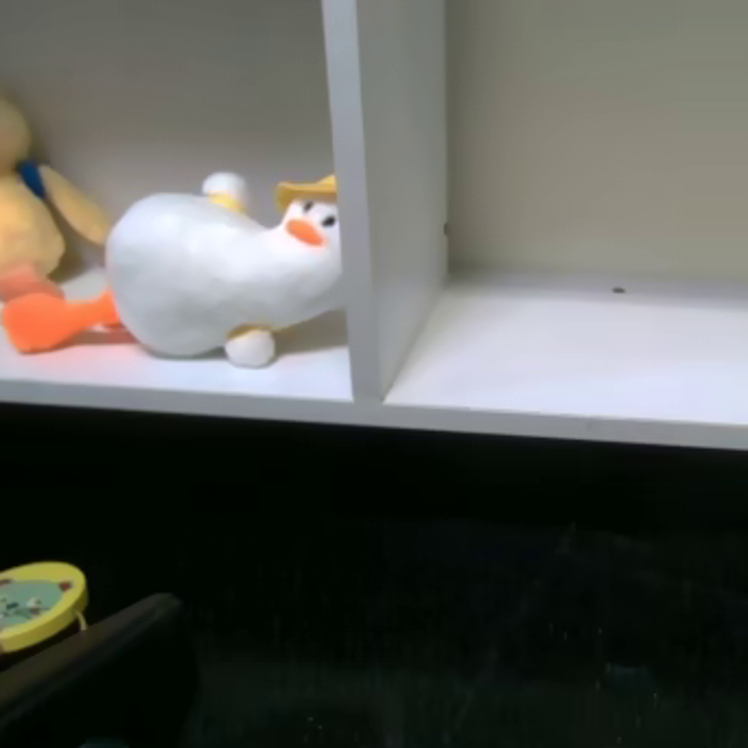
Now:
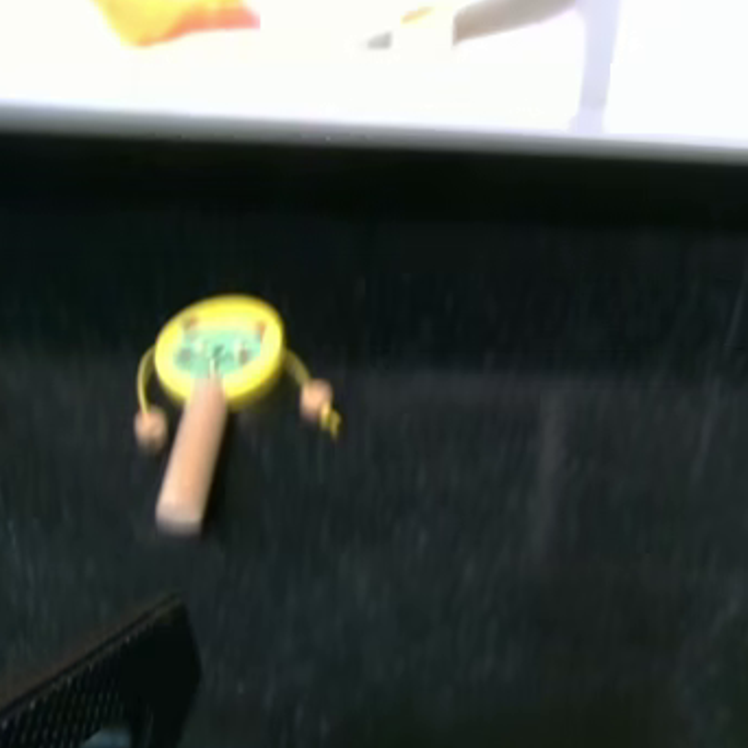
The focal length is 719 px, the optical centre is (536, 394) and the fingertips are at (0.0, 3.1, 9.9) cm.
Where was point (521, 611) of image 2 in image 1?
out of view
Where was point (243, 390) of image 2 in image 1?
[15, 642]
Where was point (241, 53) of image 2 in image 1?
[102, 360]
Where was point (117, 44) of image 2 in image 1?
[11, 353]
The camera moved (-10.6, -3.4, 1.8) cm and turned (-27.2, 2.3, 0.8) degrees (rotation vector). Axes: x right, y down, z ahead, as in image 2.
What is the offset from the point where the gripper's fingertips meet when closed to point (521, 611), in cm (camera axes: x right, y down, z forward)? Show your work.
Same point in image 1: out of view, so can't triangulate
Depth ≈ 24.1 cm
Right of the camera = (x - centre x) · depth / focal length = (521 - 536) · 24.1 / 719 = -0.5 cm
Down from the camera = (y - centre y) · depth / focal length = (611 - 394) · 24.1 / 719 = 7.3 cm
Offset = (right, down, depth) - fingertips = (-0.5, 7.3, 24.1) - (0.0, 3.1, 9.9) = (-0.5, 4.2, 14.2) cm
Between the fingers? no
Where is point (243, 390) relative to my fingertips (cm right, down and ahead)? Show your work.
Same point in image 1: (15, 642)
Lens distortion: small
Without the rotation = (15, 642) rotated by (27.2, -2.3, -0.8) degrees = (-2, 300)
Parallax in x = -2 - 243 = -245 px
Pixels from centre = -2 - 536 = -538 px
Depth = (focal length · move right - pixels from centre · move ahead) / parallax = (719 · (-10.6) - (-538) · 1.8) / (-245) = (-7621.4 - (-968.4)) / (-245) = -6653 / (-245) = 27.2 cm
Right of the camera = (x - centre x) · depth / focal length = (243 - 536) · 27.2 / 719 = -11.1 cm
Down from the camera = (y - centre y) · depth / focal length = (390 - 394) · 27.2 / 719 = -0.2 cm
Offset = (right, down, depth) - fingertips = (-11.1, -0.2, 27.2) - (0.0, 3.1, 9.9) = (-11.1, -3.3, 17.3) cm
Between the fingers? no
